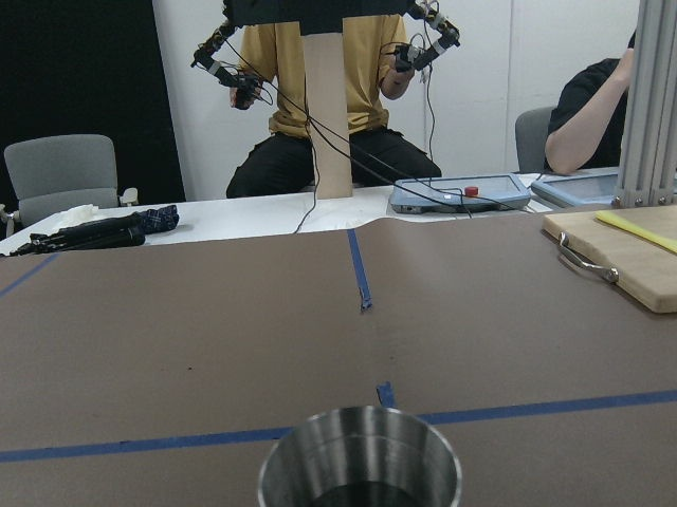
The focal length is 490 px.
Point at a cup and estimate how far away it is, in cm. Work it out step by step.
Position in the image: (358, 456)
Opposite edges: (268, 456), (455, 456)
Size in pixels = 455 - 268 = 187 px
Physical size: about 4.7 cm
Depth = focal length * physical size / size in pixels = 490 * 4.7 / 187 = 12.3 cm
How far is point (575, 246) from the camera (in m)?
0.53
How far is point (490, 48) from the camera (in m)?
2.38
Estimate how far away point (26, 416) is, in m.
0.34
